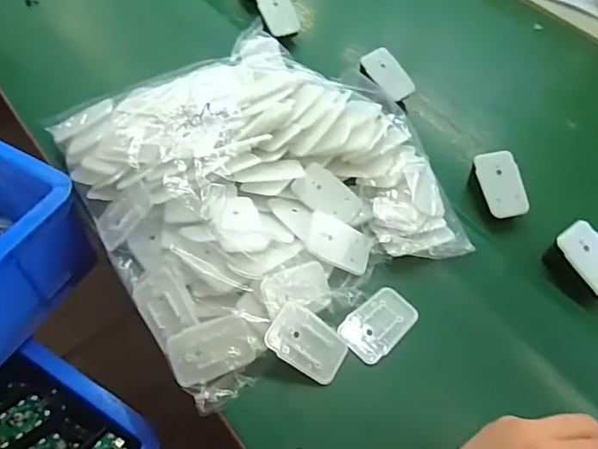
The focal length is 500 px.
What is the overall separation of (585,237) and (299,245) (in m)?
0.267

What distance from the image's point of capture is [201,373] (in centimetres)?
40.7

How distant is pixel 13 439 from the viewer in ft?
1.611

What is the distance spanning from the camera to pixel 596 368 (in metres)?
0.446

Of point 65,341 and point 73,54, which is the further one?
point 65,341

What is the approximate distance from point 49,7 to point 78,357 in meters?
0.722

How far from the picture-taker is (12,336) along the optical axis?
1.702ft

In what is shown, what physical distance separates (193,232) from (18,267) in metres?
0.197

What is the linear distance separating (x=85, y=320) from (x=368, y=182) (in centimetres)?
84.8

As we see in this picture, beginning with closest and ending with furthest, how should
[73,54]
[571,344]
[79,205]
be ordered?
[571,344]
[79,205]
[73,54]

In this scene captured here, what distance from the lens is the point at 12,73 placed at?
60.4 cm

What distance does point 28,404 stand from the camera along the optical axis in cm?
51.6

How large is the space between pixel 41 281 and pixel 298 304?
0.293m

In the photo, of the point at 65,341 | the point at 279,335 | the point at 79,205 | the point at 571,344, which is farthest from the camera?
the point at 65,341

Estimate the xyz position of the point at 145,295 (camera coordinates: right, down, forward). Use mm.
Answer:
(-134, 62, 434)

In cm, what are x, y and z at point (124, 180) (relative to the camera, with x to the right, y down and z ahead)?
(-16.8, -4.2, 48.2)

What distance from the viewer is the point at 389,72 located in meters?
0.598

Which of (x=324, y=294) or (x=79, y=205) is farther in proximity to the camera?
(x=79, y=205)

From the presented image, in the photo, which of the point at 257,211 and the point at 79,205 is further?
the point at 79,205

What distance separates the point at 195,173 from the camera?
43.5 centimetres

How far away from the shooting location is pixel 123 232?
18.67 inches

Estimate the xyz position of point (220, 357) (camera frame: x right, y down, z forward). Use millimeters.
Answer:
(-64, 108, 409)

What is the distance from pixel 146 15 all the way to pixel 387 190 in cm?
46.7
